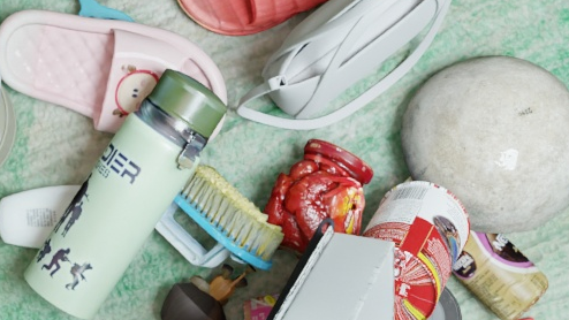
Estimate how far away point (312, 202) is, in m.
0.925
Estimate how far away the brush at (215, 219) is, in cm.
96.3
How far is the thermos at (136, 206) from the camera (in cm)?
93.9
